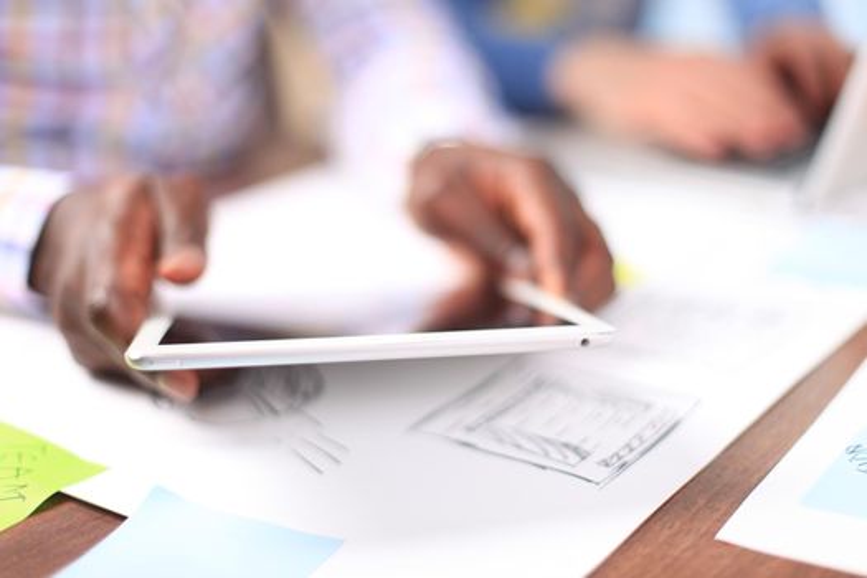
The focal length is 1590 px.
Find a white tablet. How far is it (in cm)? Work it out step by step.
Position in the image: (374, 344)
Opposite edges: (126, 357), (611, 327)
Size in the image = √((611 − 126)² + (357 − 327)²) = 486 px
Real size ≈ 18.4 cm
Distance from the camera = focal length × real size ÷ size in the image = 1590 × 18.4 ÷ 486 = 60.2 cm
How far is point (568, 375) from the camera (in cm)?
69.7
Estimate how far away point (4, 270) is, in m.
0.745
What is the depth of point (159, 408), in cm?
66.6
